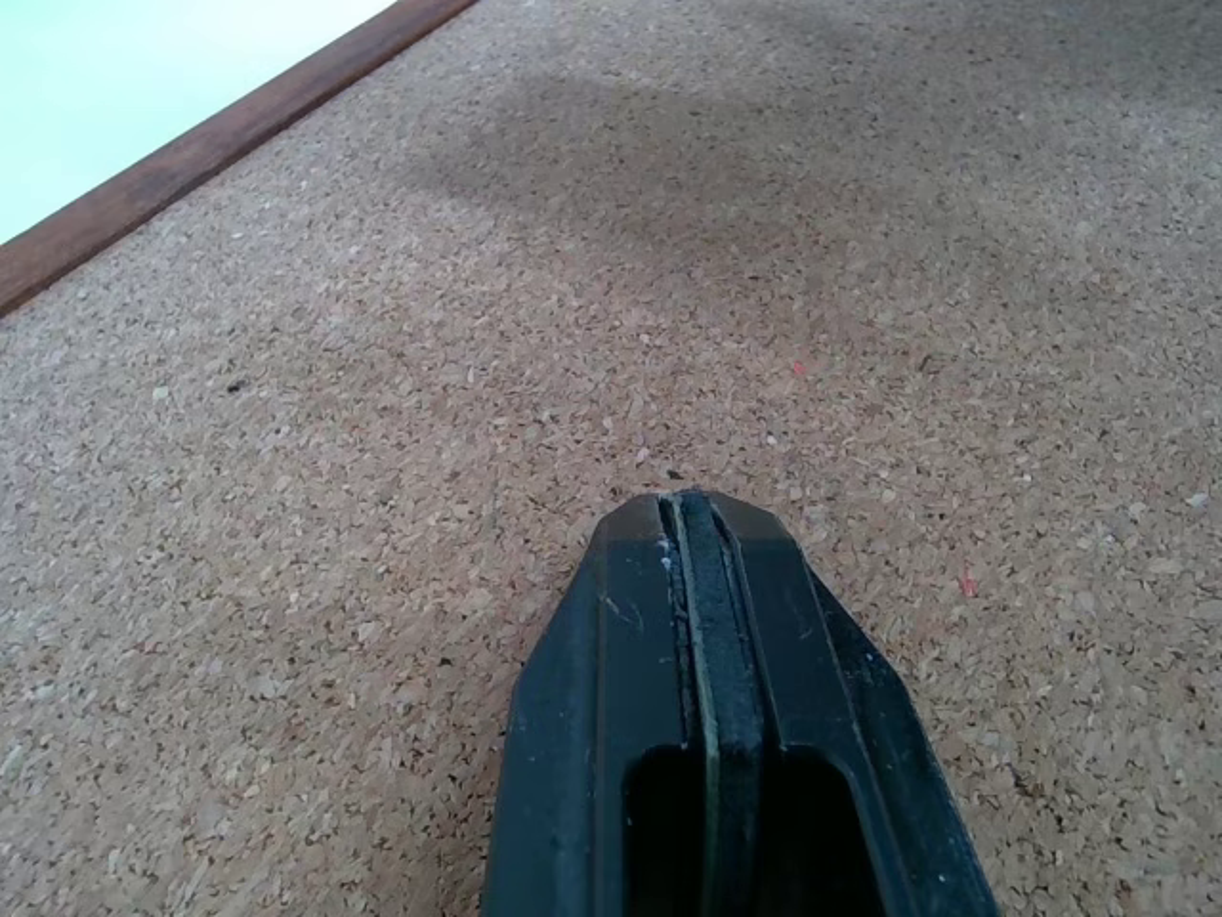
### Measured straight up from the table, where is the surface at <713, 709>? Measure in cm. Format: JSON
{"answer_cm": 3.3}

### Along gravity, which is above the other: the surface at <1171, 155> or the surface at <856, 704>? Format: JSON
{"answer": "surface at <856, 704>"}

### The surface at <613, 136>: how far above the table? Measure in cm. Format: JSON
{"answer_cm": 0.0}

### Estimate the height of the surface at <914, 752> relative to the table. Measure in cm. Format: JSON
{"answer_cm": 3.1}

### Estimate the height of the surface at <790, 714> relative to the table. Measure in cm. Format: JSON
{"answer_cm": 3.4}

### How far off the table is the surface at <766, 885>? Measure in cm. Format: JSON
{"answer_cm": 2.2}

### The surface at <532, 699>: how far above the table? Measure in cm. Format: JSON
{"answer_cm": 3.0}

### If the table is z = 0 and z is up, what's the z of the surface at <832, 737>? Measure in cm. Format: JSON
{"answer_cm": 3.4}

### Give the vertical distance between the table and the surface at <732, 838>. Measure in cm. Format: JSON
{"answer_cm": 2.8}

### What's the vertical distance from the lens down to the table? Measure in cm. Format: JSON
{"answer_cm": 9.6}

